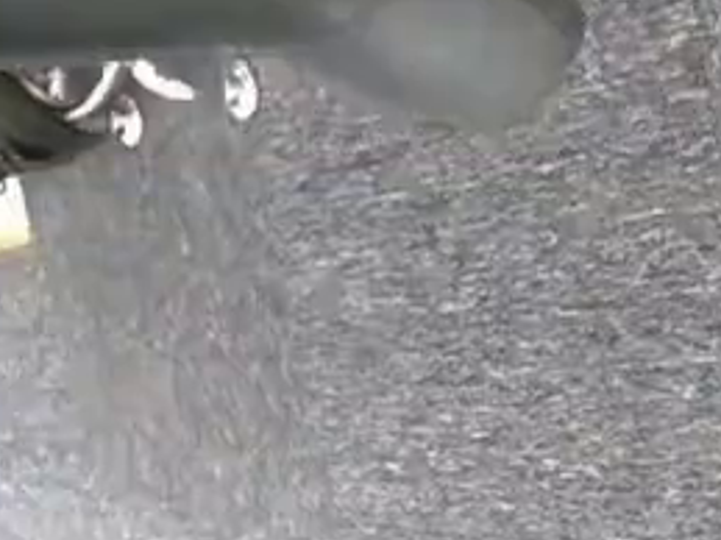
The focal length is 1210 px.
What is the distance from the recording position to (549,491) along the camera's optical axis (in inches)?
34.24

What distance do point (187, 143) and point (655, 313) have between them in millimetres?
546

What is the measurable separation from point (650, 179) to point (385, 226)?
0.893ft

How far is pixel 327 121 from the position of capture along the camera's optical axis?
39.38 inches

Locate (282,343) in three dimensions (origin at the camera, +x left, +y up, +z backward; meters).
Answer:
(0.066, -0.068, -1.114)

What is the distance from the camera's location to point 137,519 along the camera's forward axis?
1.44 meters

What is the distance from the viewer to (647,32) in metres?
0.73

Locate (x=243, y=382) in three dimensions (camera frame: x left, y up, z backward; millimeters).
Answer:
(107, -110, -1183)

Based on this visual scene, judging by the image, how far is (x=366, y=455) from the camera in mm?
1048

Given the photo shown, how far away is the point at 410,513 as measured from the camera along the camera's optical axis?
1013 millimetres

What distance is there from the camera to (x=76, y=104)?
1.22 metres

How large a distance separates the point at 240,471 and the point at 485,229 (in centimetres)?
46.5

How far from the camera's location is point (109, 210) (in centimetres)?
132.0

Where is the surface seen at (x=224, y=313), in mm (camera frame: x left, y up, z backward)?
(123, -44, -1184)

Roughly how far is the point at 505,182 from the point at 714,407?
22.3 cm

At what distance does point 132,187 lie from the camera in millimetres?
1274
